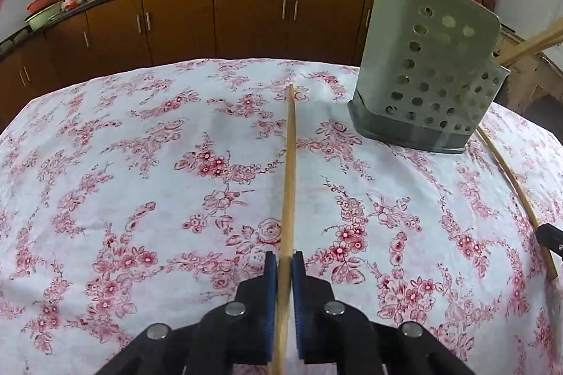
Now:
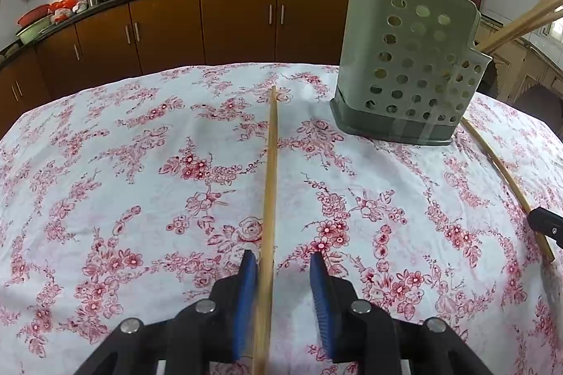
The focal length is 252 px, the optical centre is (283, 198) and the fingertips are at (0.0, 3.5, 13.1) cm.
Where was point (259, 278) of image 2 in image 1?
[278, 281]
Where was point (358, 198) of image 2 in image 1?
[376, 204]
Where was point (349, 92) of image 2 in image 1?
[370, 96]
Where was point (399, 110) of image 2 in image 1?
[417, 117]
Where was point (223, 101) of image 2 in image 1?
[240, 97]
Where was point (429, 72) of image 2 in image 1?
[449, 81]
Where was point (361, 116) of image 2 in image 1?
[380, 120]
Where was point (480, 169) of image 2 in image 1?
[491, 179]
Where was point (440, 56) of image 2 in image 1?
[461, 67]
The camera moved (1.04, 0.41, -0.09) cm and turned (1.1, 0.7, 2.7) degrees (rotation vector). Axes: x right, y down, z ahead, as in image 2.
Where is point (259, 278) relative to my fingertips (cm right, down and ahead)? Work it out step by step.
In image 1: (278, 281)
Lens distortion: small
With the camera's turn undone = (278, 281) rotated by (-1.1, -0.7, -2.7) degrees = (279, 287)
Disparity in x = 279 - 259 = 20 px
Pixels from centre = 279 - 283 = -4 px
Depth = (focal length × move right - pixels from centre × move ahead) / disparity = (252 × 1.04 - (-4) × (-0.09)) / 20 = (262.08 - 0.36) / 20 = 261.72 / 20 = 13.1 cm
Right of the camera ≈ -1.3 cm
Down from the camera ≈ 4.3 cm
Offset = (right, down, depth) - fingertips = (-1.3, 4.3, 13.1) - (0.0, 3.5, 13.1) = (-1.3, 0.8, 0.0) cm
Between the fingers? yes
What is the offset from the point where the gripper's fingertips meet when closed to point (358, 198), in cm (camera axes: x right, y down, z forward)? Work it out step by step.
In image 1: (376, 204)
Lens distortion: too large to triangulate
Depth by eye ≈ 16.3 cm
Right of the camera = (x - centre x) × depth / focal length = (358 - 283) × 16.3 / 252 = 4.9 cm
Down from the camera = (y - centre y) × depth / focal length = (198 - 198) × 16.3 / 252 = 0.0 cm
Offset = (right, down, depth) - fingertips = (4.9, 0.0, 16.3) - (0.0, 3.5, 13.1) = (4.9, -3.5, 3.2) cm
Between the fingers? no
